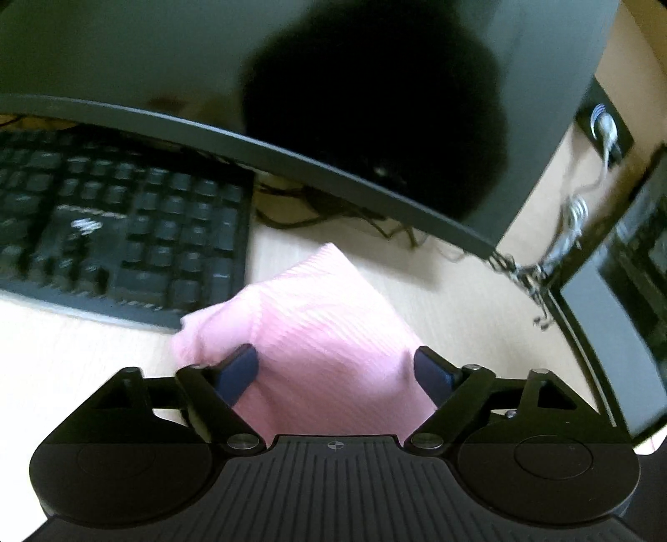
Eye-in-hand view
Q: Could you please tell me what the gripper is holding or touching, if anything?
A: A pink cloth
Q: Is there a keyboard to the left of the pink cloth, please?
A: Yes, there is a black keyboard to the left of the pink cloth.
Q: Tell me how far into the scene the large dark monitor at (292, 84) sits, measured from the camera. I need it in centimetres. Answer in JSON.
A: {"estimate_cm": 16.0}
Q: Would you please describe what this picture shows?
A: A black gripper has a piece of pink ribbed fabric between its fingers above a pale desk, with a dark monitor, a black keyboard, and some cables behind it.
